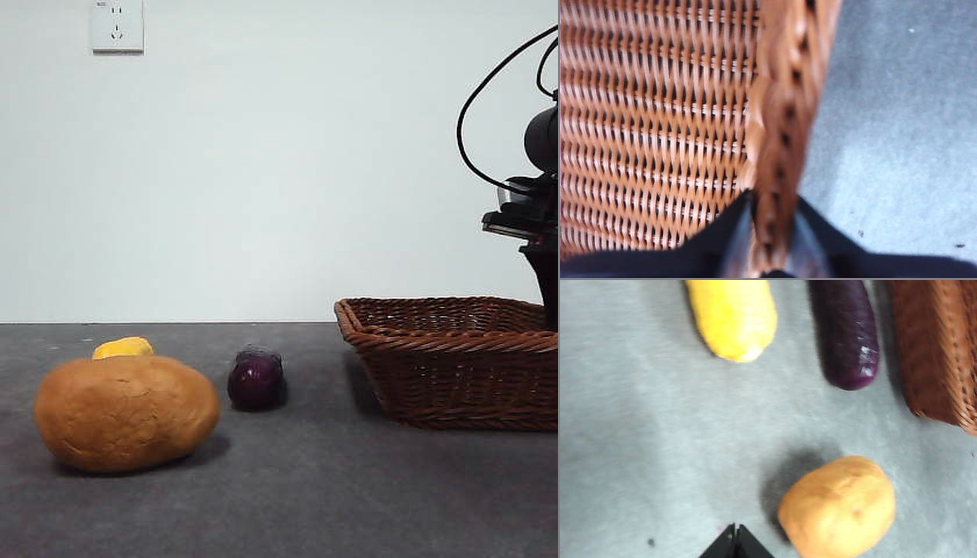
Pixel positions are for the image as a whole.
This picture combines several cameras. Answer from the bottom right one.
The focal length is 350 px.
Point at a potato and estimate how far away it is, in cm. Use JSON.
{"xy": [837, 509], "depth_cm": 20.2}
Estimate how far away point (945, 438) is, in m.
0.378
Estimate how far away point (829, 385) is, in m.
0.286
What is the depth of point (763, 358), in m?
0.250
